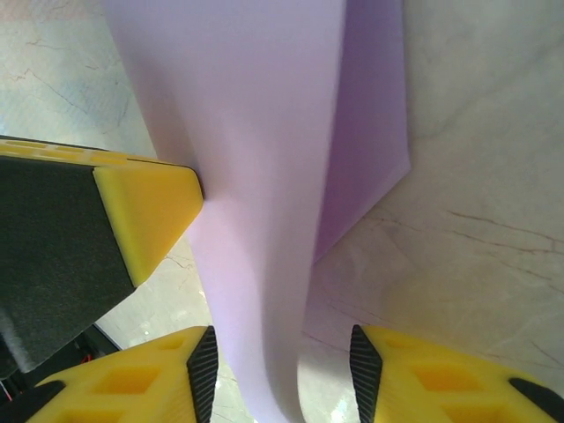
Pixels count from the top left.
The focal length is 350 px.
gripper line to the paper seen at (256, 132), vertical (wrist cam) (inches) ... 2.0 up
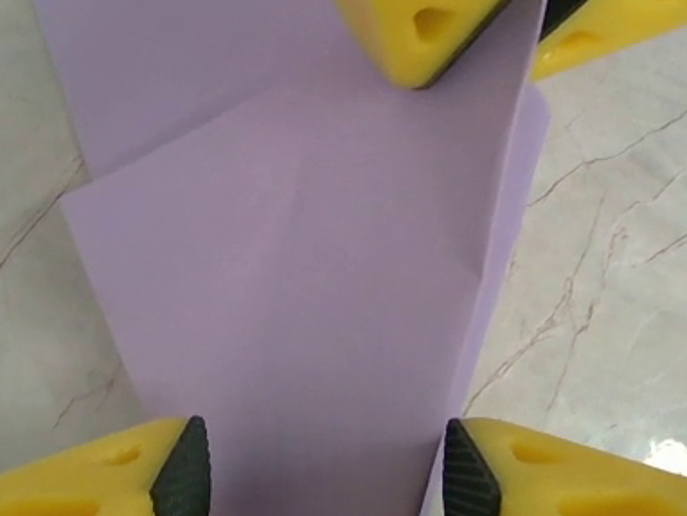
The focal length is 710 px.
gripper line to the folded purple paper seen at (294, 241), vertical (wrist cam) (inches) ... 0.4 up
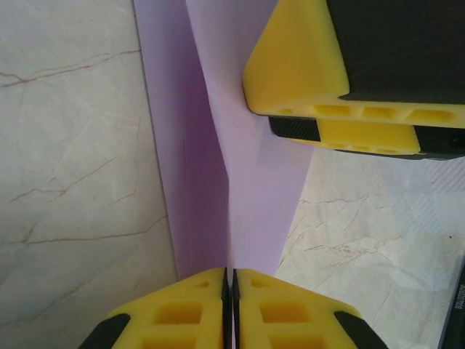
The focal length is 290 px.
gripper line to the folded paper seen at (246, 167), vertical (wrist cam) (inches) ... 0.8 up
